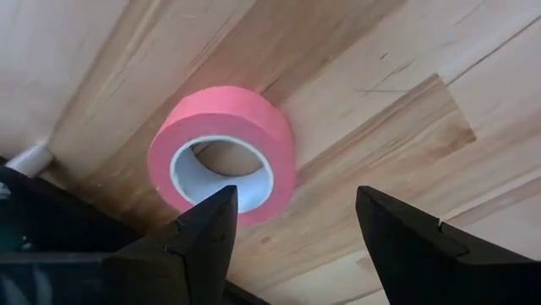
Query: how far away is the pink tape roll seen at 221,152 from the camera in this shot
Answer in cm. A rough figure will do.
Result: 14 cm
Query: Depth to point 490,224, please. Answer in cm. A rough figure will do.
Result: 16 cm
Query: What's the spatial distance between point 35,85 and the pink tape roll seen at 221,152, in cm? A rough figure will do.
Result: 9 cm
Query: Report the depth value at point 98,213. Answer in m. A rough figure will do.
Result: 0.15 m
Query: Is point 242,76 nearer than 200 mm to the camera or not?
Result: yes
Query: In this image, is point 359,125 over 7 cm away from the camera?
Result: yes
